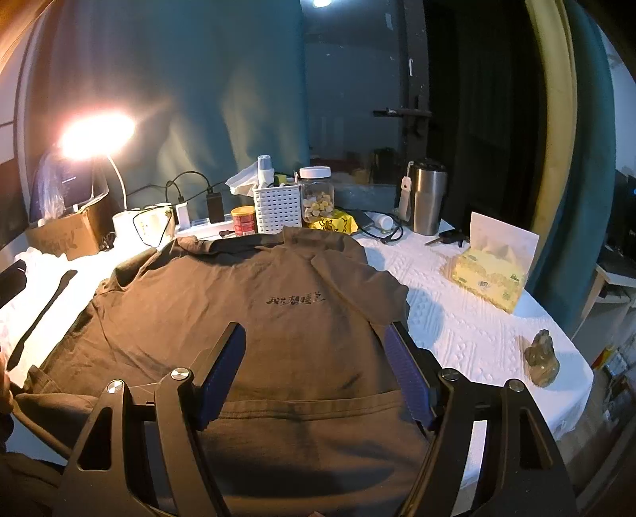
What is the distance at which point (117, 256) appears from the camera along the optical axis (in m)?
0.456

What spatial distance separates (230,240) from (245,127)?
252 millimetres

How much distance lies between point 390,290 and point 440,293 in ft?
0.318

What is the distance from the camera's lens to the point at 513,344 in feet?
0.740

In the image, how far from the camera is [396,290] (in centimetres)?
30.7

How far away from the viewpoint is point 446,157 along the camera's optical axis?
0.586 meters

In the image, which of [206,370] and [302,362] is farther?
[302,362]

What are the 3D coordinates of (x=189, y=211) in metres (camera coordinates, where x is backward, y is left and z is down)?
(-0.555, 0.319, -0.122)

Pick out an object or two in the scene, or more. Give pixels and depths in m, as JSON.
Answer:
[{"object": "red can", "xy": [243, 221], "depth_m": 0.513}, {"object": "brown T-shirt", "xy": [247, 318], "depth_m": 0.302}, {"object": "steel tumbler", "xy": [427, 197], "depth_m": 0.473}, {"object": "white tablecloth", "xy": [477, 330], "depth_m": 0.260}, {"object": "white basket", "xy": [277, 209], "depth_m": 0.492}]

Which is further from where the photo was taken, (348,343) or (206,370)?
(348,343)

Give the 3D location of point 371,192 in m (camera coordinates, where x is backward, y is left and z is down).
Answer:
(-0.679, -0.164, -0.195)

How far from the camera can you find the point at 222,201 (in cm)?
55.9

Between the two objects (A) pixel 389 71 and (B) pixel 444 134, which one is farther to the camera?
(B) pixel 444 134

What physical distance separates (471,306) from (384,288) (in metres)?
0.140

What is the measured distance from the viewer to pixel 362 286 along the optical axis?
1.087ft

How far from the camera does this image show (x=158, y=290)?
35.1 cm

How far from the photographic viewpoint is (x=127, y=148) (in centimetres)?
44.3

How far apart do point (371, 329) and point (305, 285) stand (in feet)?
0.410
